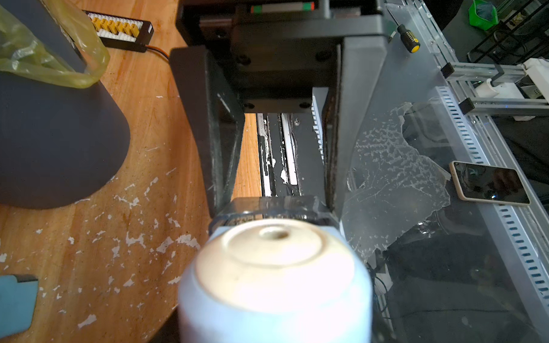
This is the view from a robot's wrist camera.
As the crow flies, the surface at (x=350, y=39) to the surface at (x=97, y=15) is 22.4 inches.
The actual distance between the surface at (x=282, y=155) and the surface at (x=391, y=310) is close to 11.2 inches.
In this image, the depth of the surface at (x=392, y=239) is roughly 13.6 inches.
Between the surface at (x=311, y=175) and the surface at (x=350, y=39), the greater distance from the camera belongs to the surface at (x=311, y=175).
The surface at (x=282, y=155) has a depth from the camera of 15.0 inches.
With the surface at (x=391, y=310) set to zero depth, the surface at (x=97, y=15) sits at 4.3 inches.
